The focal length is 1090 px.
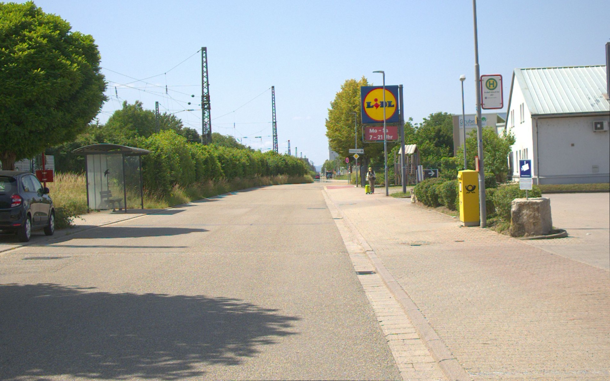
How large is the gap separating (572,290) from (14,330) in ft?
20.6

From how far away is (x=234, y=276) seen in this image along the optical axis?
1548 centimetres

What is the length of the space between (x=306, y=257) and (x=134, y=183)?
29.9 metres

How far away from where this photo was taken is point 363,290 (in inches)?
534

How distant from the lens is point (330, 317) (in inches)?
437

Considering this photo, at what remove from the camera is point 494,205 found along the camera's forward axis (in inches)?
1049

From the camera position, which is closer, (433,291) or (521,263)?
(433,291)

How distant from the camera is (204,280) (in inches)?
586

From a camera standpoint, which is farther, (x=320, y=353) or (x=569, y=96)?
(x=569, y=96)

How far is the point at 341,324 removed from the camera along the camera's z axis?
34.7ft

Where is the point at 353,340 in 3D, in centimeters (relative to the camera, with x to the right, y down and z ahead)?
(45, 136, 972)

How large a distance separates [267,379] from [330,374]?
517 mm

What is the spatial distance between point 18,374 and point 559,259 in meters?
10.4

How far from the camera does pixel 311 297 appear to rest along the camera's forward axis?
12.7 metres

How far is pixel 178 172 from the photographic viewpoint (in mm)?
51097

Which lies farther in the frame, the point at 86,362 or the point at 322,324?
the point at 322,324

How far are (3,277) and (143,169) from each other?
32.0 metres

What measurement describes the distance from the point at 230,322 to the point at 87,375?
2.83 m

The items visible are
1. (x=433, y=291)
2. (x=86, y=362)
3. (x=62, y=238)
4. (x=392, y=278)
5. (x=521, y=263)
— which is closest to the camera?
(x=86, y=362)

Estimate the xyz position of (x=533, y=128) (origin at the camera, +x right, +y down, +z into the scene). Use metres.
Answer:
(13.75, -3.44, 64.91)

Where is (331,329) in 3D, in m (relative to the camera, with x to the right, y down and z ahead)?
(0.27, 1.34, 10.31)

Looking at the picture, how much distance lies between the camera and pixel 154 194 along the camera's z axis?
153 ft

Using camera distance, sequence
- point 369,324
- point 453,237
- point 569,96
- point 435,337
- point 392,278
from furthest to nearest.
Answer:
point 569,96
point 453,237
point 392,278
point 369,324
point 435,337
